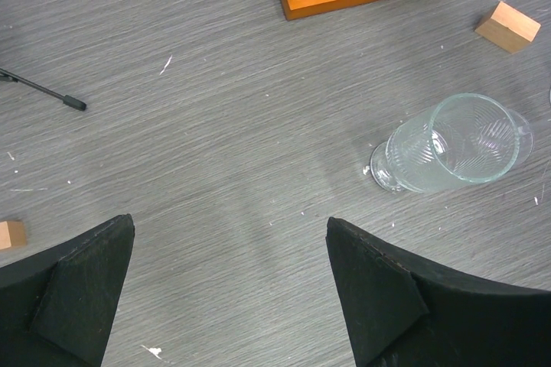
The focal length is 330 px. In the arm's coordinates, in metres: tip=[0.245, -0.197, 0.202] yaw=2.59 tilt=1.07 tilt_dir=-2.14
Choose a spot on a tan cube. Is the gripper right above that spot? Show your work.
Tan cube: pixel (4, 235)
Going straight down, the gripper lands at: (223, 238)
Gap right in the image ≈ -0.203 m
Gap up in the image ≈ 0.001 m
Image right, in the arm's axes = (cos(yaw), sin(yaw)) = (cos(2.59), sin(2.59)) = (-0.852, 0.524)
Image up, in the arm's axes = (-sin(yaw), cos(yaw)) = (-0.524, -0.852)
Move = gap right × image right + gap up × image up = -0.203 × (-0.852, 0.524) + 0.001 × (-0.524, -0.852) = (0.172, -0.107) m
Goal = tip + move = (0.245, -0.197) + (0.172, -0.107) = (0.417, -0.304) m
Distance to move = √(0.172² + (-0.107)²) = 0.203 m
Lined up (within 0.02 m)? 0.203 ≥ 0.02, so no
